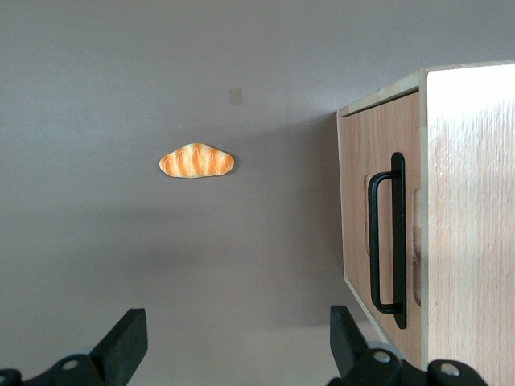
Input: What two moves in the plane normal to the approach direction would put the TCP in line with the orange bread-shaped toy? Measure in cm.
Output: 10.1 centimeters left and 5.2 centimeters up to line up with the orange bread-shaped toy.
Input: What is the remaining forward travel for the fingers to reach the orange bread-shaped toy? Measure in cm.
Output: Roughly 41.6 centimeters.
